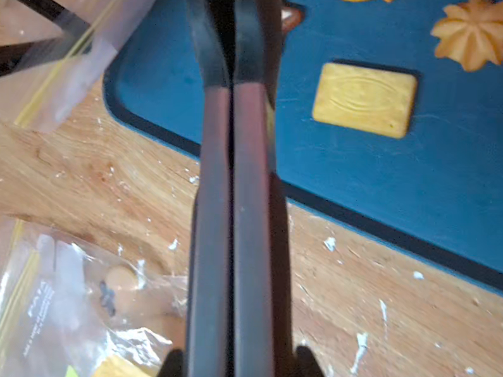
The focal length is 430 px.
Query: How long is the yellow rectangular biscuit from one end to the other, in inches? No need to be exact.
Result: 2 inches.
